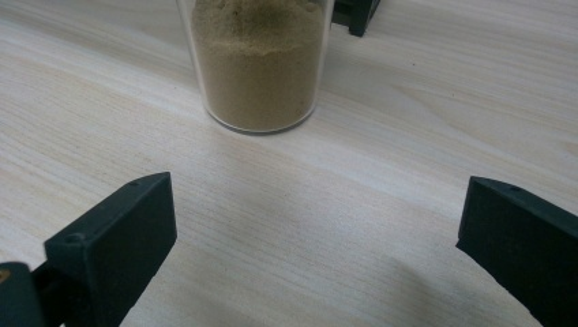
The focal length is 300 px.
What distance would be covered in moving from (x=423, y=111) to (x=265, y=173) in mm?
91

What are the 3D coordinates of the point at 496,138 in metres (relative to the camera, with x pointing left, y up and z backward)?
(-0.104, 0.012, -0.146)

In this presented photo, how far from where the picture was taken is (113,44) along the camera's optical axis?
177 mm

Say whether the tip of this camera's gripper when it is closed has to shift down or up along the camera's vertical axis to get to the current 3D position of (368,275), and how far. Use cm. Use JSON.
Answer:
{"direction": "down", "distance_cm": 3.3}

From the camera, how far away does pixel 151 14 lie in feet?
0.649

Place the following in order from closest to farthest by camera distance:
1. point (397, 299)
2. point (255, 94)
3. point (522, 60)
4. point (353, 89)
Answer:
point (397, 299), point (255, 94), point (353, 89), point (522, 60)

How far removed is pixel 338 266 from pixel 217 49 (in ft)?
0.300

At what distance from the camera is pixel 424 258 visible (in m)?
0.110

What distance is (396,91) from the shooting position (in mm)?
162

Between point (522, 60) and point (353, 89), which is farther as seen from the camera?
point (522, 60)

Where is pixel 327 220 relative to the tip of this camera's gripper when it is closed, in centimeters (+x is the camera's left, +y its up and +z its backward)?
(-0.7, -1.6, -0.4)

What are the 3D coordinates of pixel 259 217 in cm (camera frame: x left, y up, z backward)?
(1.1, -2.1, -11.6)

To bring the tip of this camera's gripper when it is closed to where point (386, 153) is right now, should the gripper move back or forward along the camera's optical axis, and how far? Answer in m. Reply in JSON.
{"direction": "forward", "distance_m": 0.025}

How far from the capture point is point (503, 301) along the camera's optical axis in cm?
10.2

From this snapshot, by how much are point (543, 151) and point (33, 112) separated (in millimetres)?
248

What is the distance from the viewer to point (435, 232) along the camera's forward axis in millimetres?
116

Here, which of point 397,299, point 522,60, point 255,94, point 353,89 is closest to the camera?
point 397,299

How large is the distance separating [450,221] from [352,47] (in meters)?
0.119

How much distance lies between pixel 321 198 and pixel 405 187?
0.037 meters

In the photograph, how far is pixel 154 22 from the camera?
0.631 ft

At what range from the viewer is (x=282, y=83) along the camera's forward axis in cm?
12.0

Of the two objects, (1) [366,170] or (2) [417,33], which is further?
(2) [417,33]

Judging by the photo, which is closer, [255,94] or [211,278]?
[211,278]

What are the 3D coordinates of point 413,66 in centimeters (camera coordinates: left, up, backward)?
(-7.5, 5.8, -17.7)

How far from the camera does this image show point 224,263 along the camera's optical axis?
0.344 ft

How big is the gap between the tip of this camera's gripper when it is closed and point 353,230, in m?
0.026

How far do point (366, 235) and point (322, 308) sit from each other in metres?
0.032
